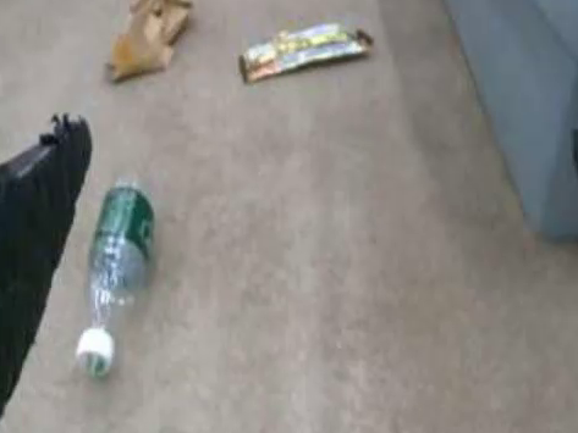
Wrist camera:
Depth-wise, of point (229, 387) and point (33, 70), the nearer is point (229, 387).
Out of point (127, 368) and point (425, 164), the one further from the camera is point (425, 164).
From point (229, 387) to point (271, 237) it is 15.9 centimeters.
Of point (292, 315) and point (504, 68), the one in front from the camera's view is point (292, 315).
Relative to the camera, point (271, 237) sits at a depth of 68.9 centimeters.
The Euclidean distance from point (292, 315) to point (127, 368) measures 16.7 centimeters.
